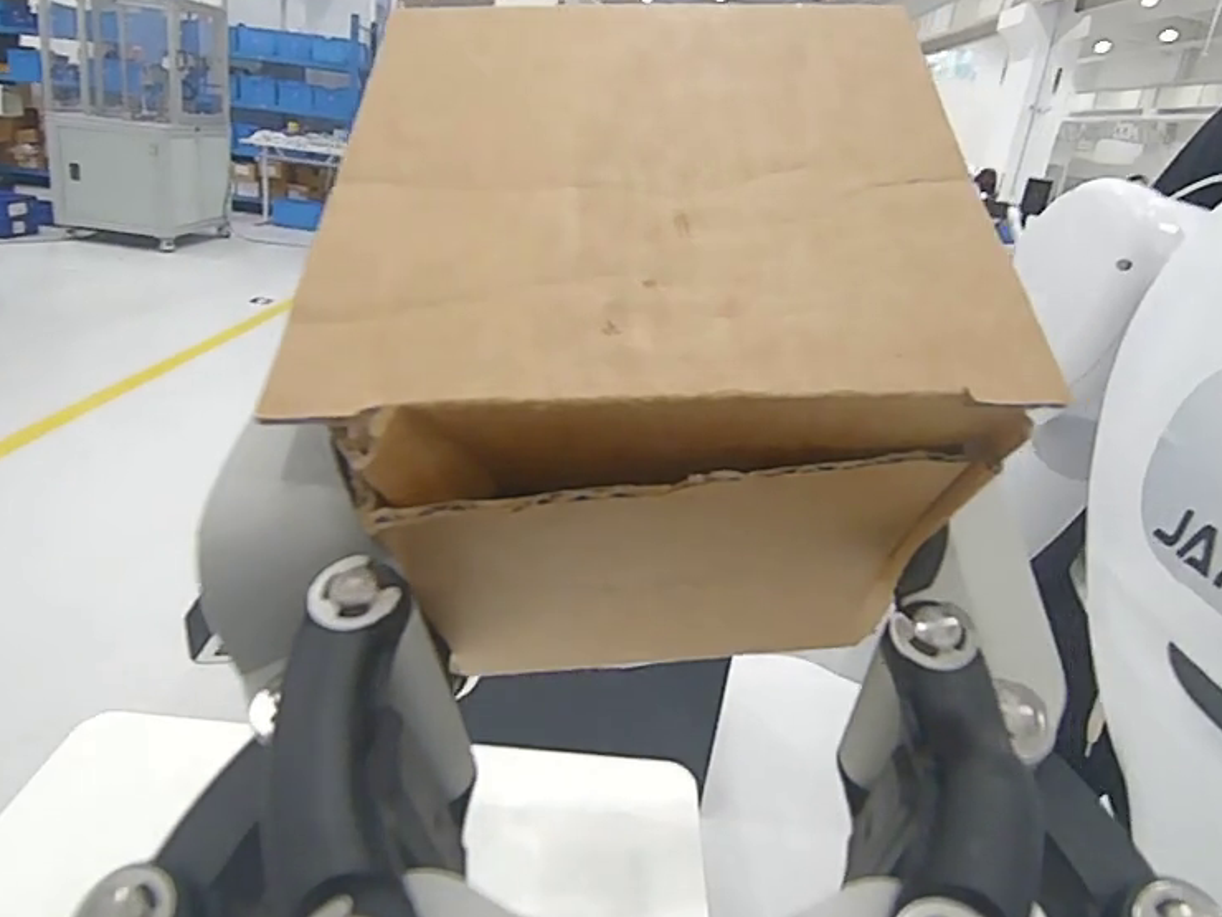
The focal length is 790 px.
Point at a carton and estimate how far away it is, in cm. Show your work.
Pixel: (646, 250)
Edges: (279, 348), (1038, 323)
Size in the image = √((1038 − 279)² + (348 − 323)²) = 759 px
Physical size ≈ 8.7 cm
Distance from the camera = focal length × physical size / size in the image = 790 × 8.7 / 759 = 9.1 cm
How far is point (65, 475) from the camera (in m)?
2.45
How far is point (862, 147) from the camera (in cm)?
10.9
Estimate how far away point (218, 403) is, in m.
3.14
